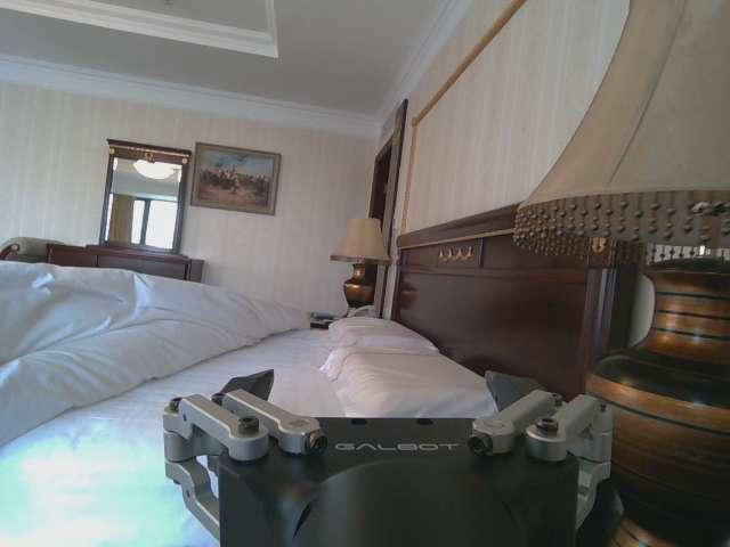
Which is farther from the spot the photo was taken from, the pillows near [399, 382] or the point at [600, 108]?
The pillows near [399, 382]
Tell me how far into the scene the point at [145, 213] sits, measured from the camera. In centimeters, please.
413.1 cm
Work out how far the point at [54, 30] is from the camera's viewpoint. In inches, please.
131.3 in
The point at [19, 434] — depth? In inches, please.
31.9 in
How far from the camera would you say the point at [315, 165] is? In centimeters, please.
437.4 cm
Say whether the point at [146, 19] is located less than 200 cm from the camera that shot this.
No
